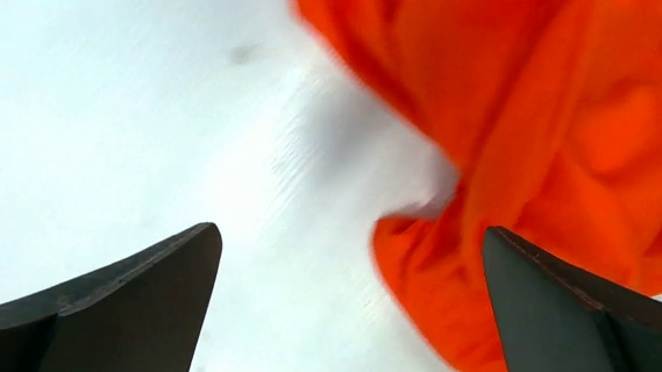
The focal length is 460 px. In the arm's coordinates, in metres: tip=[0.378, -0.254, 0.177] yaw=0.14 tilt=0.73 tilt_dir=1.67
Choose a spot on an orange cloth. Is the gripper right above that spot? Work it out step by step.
Orange cloth: at (552, 45)
Where the gripper would land: (352, 172)
Offset right in the picture ≈ 0.108 m
Offset up in the picture ≈ 0.075 m
Picture right, in the arm's axes = (cos(yaw), sin(yaw)) = (cos(0.14), sin(0.14)) = (0.990, 0.140)
Picture up, in the arm's axes = (-sin(yaw), cos(yaw)) = (-0.140, 0.990)
Move = offset right × picture right + offset up × picture up = 0.108 × (0.990, 0.140) + 0.075 × (-0.140, 0.990) = (0.096, 0.089) m
New position = tip + move = (0.378, -0.254) + (0.096, 0.089) = (0.474, -0.165) m
Distance to move = √(0.096² + 0.089²) = 0.131 m
Lined up (within 0.02 m)? 0.131 ≥ 0.02, so no
